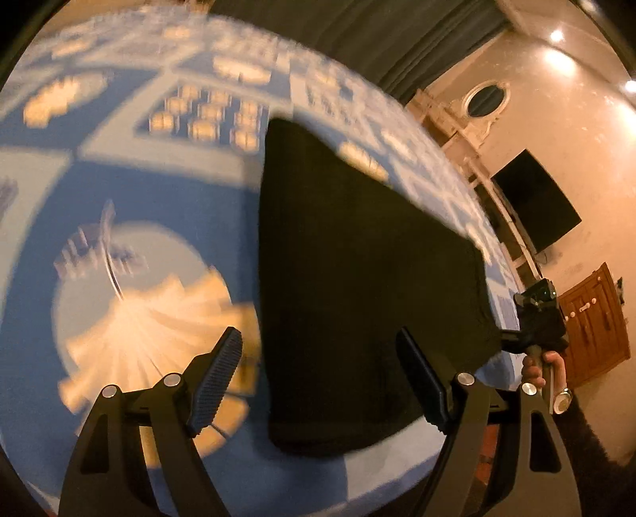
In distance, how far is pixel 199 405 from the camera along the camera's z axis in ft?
0.204

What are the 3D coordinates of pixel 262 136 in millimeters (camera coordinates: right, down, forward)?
(-65, -152, 253)

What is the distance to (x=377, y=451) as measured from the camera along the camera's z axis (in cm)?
13.7

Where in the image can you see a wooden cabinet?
[592,321]

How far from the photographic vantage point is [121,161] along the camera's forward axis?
0.450ft

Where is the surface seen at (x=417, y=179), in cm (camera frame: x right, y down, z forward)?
(23.0, -20.2, 50.6)

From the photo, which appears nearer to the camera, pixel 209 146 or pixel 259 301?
pixel 259 301

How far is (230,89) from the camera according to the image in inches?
11.13

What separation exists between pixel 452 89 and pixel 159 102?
3.512 m

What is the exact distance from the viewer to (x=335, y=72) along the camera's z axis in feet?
2.661

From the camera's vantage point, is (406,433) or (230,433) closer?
(230,433)

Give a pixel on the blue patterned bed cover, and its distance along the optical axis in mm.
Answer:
(159, 190), 148 mm

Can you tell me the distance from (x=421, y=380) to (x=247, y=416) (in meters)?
0.092

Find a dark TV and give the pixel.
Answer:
(536, 199)

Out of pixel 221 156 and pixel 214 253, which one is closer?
pixel 214 253

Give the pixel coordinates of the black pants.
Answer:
[357, 286]

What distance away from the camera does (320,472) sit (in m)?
0.111

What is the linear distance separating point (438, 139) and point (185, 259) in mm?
2689

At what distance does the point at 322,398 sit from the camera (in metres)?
0.116

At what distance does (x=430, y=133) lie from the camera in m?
2.200

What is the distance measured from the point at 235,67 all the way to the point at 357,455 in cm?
59.7
